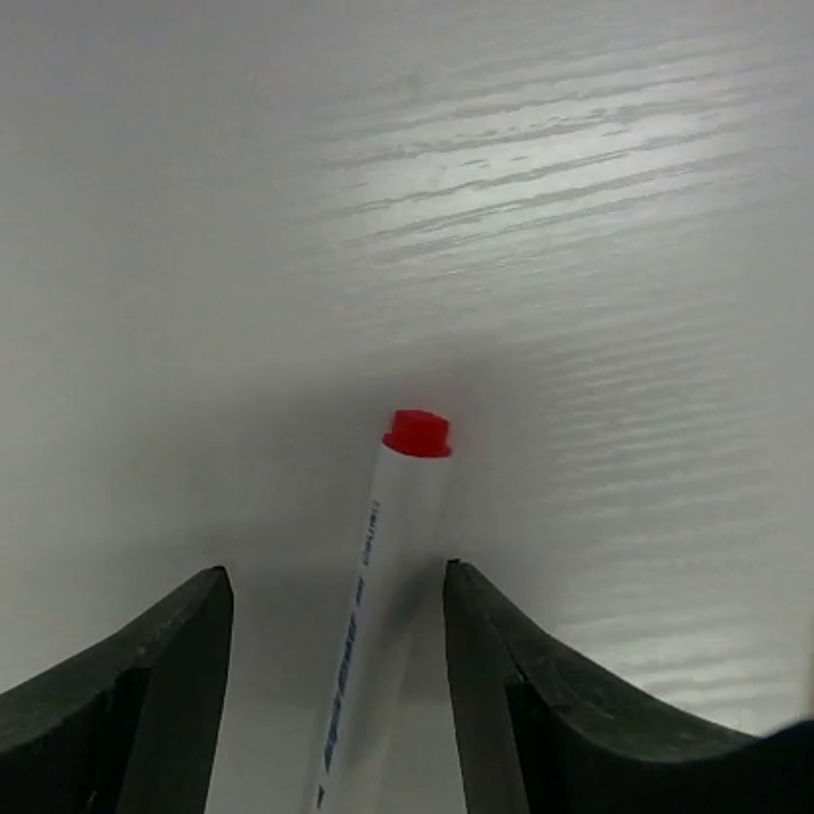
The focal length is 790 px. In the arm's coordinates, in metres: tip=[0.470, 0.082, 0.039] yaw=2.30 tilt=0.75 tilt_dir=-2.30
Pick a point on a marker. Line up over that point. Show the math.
Marker: at (397, 569)
Where the gripper would land: (341, 575)
Offset right in the picture ≈ 0.011 m
Offset up in the picture ≈ 0.002 m
Picture right, in the arm's axes = (cos(yaw), sin(yaw)) = (cos(2.30), sin(2.30)) = (-0.666, 0.746)
Picture up, in the arm's axes = (-sin(yaw), cos(yaw)) = (-0.746, -0.666)
Move = offset right × picture right + offset up × picture up = 0.011 × (-0.666, 0.746) + 0.002 × (-0.746, -0.666) = (-0.009, 0.007) m
Target = tip + move = (0.470, 0.082) + (-0.009, 0.007) = (0.461, 0.089) m
Length of the move = √((-0.009)² + 0.007²) = 0.011 m
Lined up to begin with (within 0.02 m)? 0.011 < 0.02, so yes
